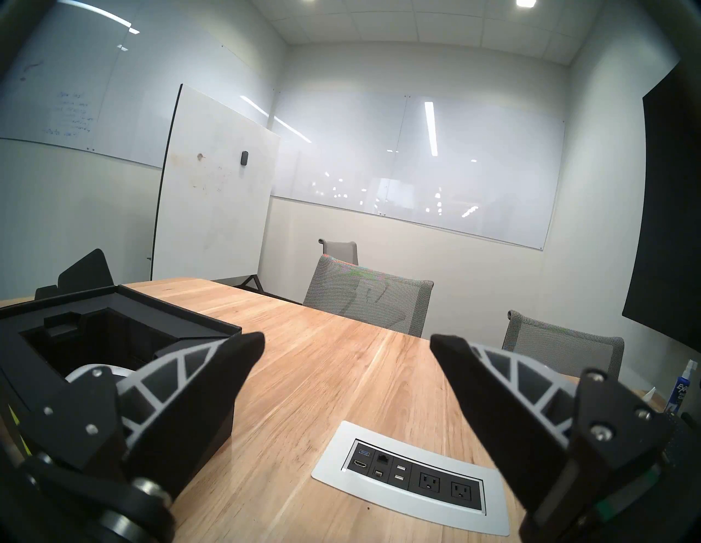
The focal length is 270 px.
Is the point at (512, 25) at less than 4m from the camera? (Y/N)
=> Y
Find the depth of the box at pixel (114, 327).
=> It's 26.3cm away.
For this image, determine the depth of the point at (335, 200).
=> Estimated at 273.6cm.
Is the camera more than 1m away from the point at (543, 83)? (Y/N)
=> Y
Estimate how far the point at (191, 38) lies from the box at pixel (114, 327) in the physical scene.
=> About 256.4cm.
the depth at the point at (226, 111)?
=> The depth is 198.8cm.
